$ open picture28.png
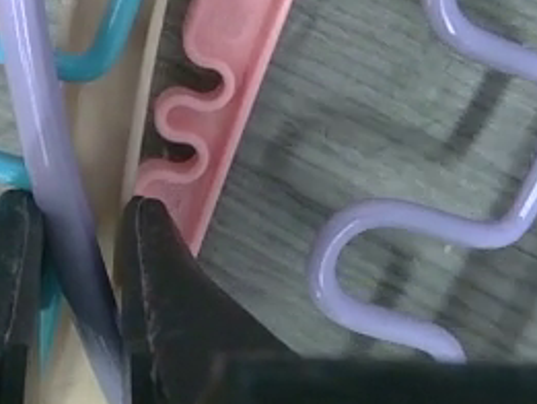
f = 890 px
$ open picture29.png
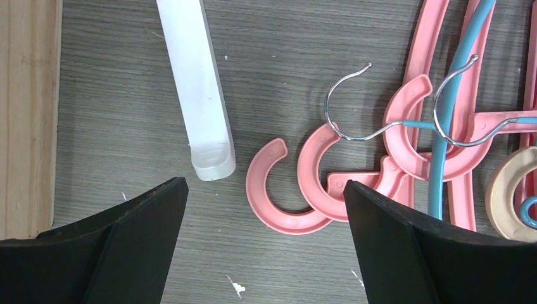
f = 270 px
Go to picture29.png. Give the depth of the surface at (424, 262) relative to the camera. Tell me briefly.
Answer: Approximately 0.073 meters.
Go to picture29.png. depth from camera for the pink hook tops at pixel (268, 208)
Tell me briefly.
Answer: Looks like 0.217 meters.
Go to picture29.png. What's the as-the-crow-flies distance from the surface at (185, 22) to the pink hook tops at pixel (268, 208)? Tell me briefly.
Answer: About 0.148 meters apart.
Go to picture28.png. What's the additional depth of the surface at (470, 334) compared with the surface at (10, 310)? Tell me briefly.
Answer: That's about 0.095 meters.
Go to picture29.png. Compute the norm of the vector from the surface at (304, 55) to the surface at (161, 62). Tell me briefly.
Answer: 0.109 meters or so.
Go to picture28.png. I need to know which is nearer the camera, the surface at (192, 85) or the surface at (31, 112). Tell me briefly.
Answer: The surface at (31, 112) is nearer the lens.
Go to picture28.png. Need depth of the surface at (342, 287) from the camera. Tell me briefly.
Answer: Close to 0.182 meters.
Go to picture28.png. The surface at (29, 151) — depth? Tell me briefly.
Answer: Around 0.125 meters.
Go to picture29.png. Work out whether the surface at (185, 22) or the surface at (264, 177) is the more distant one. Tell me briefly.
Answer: The farther one is the surface at (264, 177).
